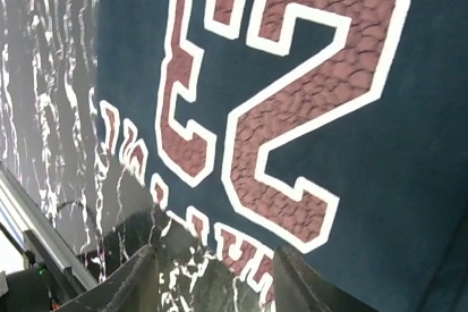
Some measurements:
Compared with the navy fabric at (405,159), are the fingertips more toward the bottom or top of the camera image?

The fingertips are closer to the bottom edge than the navy fabric at (405,159).

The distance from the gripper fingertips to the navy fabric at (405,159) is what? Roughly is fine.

7 centimeters from the fingertips.

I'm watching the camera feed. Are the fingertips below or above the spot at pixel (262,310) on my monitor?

In the image, the fingertips are above the spot at pixel (262,310).

